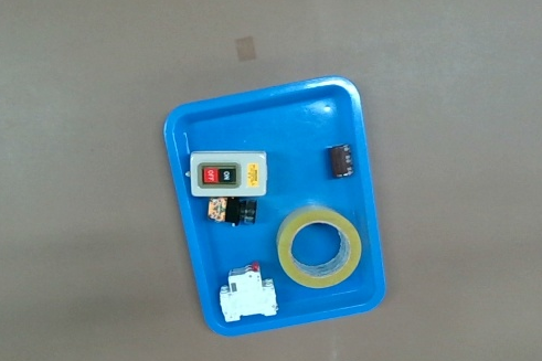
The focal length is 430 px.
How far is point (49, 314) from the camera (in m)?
0.649
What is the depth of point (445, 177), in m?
0.609
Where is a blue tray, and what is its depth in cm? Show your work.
Pixel: (294, 120)
Edges: (257, 91), (300, 323)
Size in pixels = √((300 − 257)² + (323 − 91)²) = 236 px
True size ≈ 33.1 cm
Depth = focal length × true size / size in pixels = 430 × 33.1 / 236 = 60.3 cm
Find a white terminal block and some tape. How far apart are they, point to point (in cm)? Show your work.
White terminal block: at (220, 173), depth ≈ 55.3 cm
Tape: at (326, 275), depth ≈ 59.3 cm
Difference in the image plane ≈ 19.8 cm
Depth difference = 59.3 − 55.3 = 4.0 cm
Straight-line distance = √(difference in the image plane² + depth difference²) = √(19.8² + 4.0²) = 20.2 cm
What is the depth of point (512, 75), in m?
0.581
